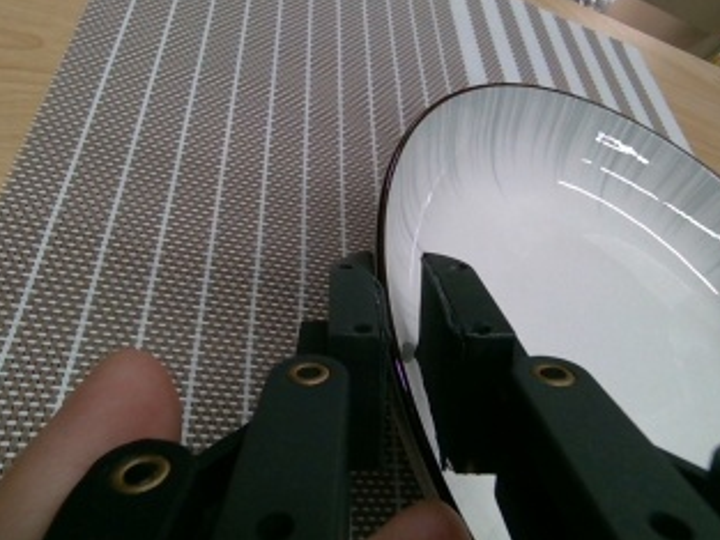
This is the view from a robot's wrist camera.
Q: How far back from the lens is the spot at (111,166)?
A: 13.4 cm
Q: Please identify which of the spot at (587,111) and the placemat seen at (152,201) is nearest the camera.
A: the placemat seen at (152,201)
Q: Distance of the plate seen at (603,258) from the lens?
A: 18.4 cm
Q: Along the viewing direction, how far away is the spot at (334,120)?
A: 17.8 cm
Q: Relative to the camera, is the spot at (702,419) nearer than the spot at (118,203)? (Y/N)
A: N
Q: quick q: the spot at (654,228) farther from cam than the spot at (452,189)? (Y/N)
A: Y
